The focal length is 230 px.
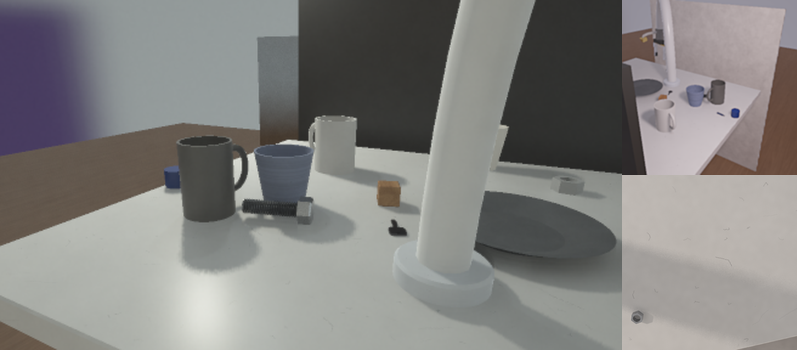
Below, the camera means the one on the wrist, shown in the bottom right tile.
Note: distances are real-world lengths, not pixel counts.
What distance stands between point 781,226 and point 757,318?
0.08 metres

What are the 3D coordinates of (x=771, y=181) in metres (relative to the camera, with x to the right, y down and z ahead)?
(0.048, -0.063, 0.185)

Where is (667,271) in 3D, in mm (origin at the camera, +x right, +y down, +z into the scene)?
(-36, 8, 200)

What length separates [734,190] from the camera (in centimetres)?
18.5

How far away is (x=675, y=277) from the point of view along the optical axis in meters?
0.20

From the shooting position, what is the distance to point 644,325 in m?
0.21

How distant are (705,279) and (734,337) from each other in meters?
0.06

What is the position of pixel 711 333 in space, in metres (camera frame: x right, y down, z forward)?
(0.001, 0.065, 0.218)

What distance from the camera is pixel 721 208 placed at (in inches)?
7.41

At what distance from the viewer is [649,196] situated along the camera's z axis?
0.18 metres

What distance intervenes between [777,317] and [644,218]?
14.5cm

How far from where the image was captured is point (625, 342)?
0.708 ft

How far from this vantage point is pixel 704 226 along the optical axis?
191 mm

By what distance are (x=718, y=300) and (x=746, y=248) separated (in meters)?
0.05

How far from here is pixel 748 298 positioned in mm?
211

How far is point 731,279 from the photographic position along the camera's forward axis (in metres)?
0.20
